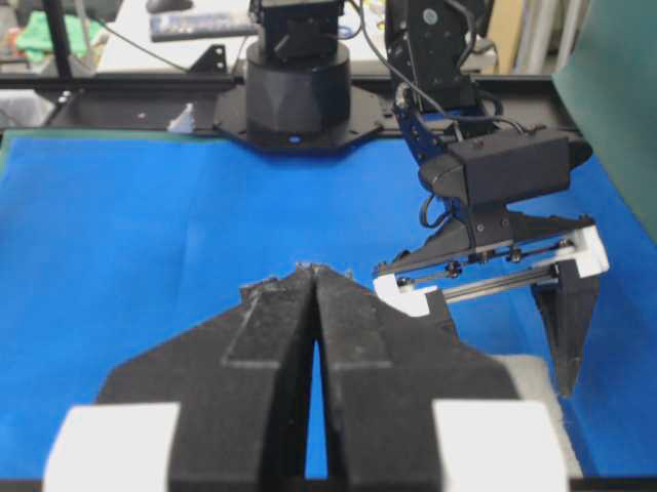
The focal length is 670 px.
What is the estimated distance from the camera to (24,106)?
0.940 metres

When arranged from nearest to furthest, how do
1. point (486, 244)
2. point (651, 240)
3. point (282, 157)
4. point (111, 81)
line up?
point (486, 244), point (651, 240), point (282, 157), point (111, 81)

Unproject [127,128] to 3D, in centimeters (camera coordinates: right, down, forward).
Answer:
(-24.0, -15.5, 81.4)

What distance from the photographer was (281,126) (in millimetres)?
757

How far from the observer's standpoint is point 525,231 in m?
0.393

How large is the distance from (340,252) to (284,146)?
0.185 metres

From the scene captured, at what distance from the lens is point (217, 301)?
55.2 cm

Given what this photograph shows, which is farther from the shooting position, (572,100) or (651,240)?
(572,100)

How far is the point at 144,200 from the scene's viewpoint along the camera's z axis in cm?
68.0

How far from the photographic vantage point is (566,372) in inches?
15.97

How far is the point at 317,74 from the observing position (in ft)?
2.373

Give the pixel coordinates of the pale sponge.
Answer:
[529,394]

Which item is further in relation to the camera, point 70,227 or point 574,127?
point 574,127

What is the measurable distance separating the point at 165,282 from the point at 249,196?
0.502ft

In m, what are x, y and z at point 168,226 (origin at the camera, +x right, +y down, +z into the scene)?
(-0.150, -0.029, 0.642)

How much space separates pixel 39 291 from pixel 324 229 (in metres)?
0.259

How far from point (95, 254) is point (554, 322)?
40.2cm

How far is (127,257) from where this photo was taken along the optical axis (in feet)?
1.976
